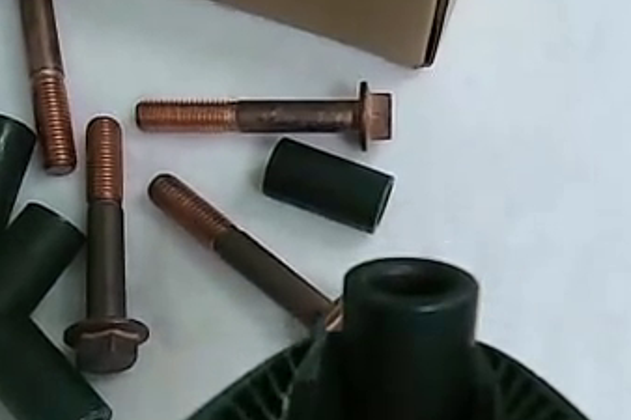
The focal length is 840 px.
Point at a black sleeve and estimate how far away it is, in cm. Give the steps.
Pixel: (406, 411)
Edges: (340, 394), (476, 398)
Apparent size = sqrt((476 - 340)**2 + (398 - 394)**2) = 136 px
Real size ~ 2.2 cm
Depth = focal length * real size / apparent size = 840 * 2.2 / 136 = 13.6 cm
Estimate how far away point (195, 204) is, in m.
0.237
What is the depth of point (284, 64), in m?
0.268
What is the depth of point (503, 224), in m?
0.256
